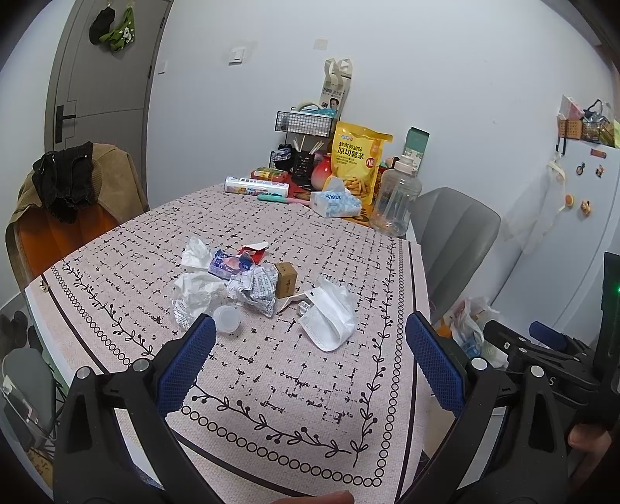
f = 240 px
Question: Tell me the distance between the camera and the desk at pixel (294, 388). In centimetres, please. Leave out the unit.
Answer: 23.2

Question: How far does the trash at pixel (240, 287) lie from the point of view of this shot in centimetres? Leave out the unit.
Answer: 28.4

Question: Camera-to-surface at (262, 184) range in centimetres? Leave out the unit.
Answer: 70.1

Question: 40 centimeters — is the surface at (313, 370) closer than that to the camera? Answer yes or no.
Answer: yes

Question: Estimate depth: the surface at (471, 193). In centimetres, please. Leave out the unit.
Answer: 91.7

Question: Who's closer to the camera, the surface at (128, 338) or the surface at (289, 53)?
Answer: surface at (128, 338)

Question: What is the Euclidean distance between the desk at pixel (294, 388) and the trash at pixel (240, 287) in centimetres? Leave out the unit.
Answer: 13.9

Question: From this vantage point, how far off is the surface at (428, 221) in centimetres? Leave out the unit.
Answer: 94.4

